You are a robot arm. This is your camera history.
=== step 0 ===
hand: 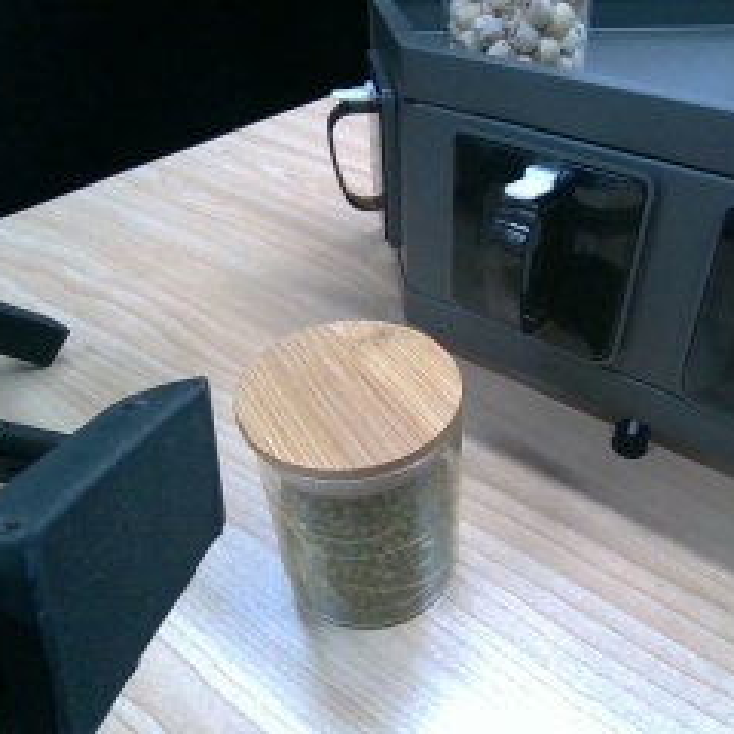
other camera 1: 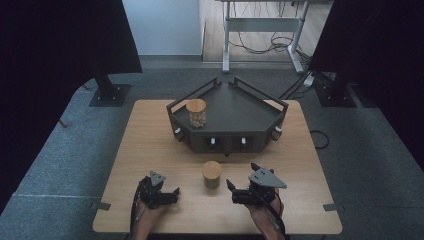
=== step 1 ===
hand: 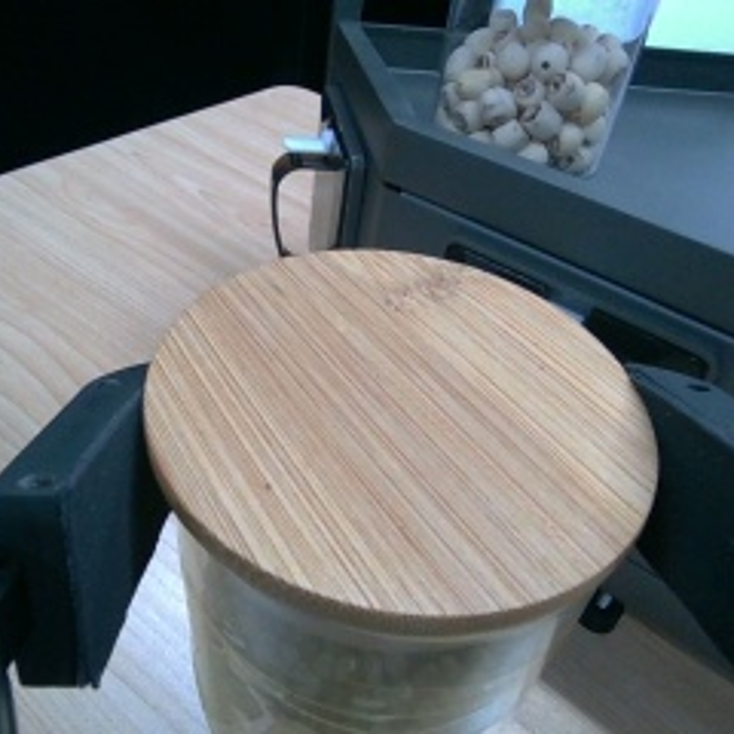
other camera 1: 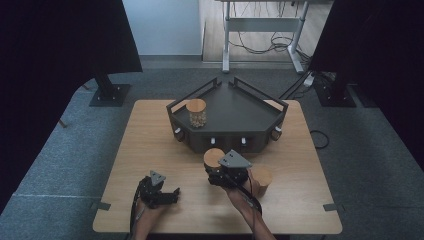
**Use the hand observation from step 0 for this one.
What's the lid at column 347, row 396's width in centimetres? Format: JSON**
{"value_cm": 6.5}

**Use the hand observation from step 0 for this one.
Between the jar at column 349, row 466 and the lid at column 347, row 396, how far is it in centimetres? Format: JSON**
{"value_cm": 2.7}

